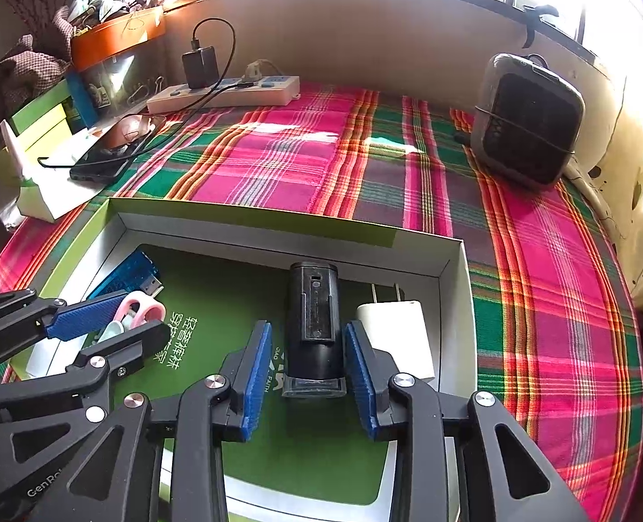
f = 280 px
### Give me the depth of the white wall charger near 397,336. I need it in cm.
12 cm, roughly.

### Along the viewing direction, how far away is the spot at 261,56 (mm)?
Around 398 mm.

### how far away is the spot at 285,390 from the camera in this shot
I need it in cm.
Estimated at 11 cm.

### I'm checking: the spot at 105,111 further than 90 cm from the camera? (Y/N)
N

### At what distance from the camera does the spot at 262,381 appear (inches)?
Estimated at 3 in.

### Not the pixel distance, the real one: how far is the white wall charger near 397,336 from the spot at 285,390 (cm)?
5 cm or so.

